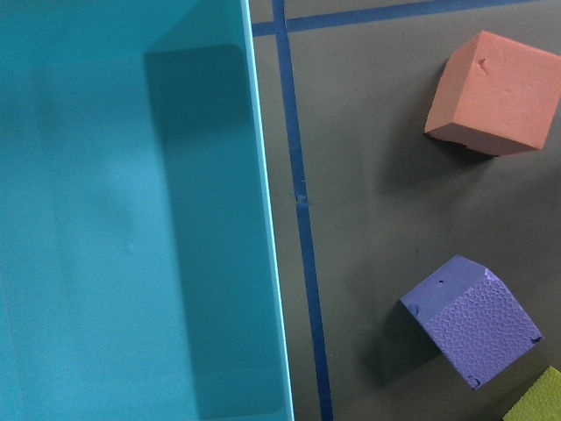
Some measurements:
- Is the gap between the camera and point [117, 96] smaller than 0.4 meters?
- Yes.
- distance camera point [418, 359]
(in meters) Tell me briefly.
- Its depth is about 0.339 meters.
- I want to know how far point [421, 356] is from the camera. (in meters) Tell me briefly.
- 0.339 meters, roughly.
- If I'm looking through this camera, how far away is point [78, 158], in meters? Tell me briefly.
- Around 0.325 meters.
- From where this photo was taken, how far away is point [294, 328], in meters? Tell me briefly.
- That's 0.337 meters.
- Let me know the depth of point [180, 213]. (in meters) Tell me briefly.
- It's about 0.328 meters away.
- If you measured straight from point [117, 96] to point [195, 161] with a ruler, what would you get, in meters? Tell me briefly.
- My estimate is 0.079 meters.
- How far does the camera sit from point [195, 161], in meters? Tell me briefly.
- About 0.325 meters from the camera.
